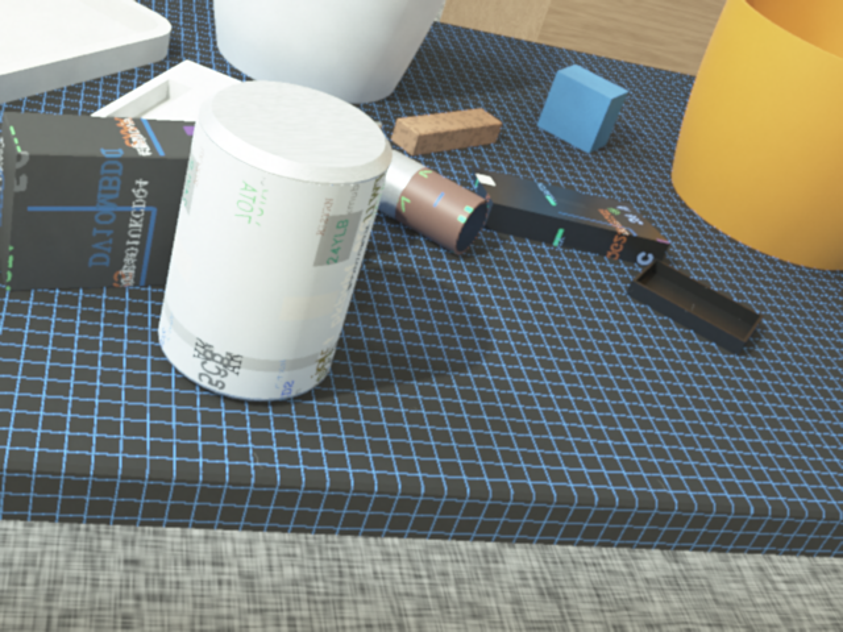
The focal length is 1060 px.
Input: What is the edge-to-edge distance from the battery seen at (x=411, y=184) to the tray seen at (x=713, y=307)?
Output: Approximately 8.8 cm
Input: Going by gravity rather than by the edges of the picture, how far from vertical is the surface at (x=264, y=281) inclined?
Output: Approximately 0°
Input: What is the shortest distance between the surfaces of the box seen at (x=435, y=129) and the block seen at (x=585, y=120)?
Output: Approximately 6.0 cm
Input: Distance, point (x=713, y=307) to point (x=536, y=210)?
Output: Approximately 11.5 cm
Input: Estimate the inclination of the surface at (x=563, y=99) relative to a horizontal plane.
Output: Approximately 90°
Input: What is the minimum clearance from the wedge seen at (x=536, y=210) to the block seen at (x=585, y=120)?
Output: Approximately 6.4 cm
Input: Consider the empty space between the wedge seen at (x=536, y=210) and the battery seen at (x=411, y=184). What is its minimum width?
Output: Approximately 1.8 cm
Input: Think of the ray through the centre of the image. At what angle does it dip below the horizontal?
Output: Approximately 33°
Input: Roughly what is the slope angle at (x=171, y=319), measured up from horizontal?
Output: Approximately 90°
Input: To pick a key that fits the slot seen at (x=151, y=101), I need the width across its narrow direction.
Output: Approximately 1.6 cm
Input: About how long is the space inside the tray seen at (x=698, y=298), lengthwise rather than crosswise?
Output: Approximately 6.6 cm
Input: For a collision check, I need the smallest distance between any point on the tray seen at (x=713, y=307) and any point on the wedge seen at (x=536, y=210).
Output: Approximately 0.6 cm
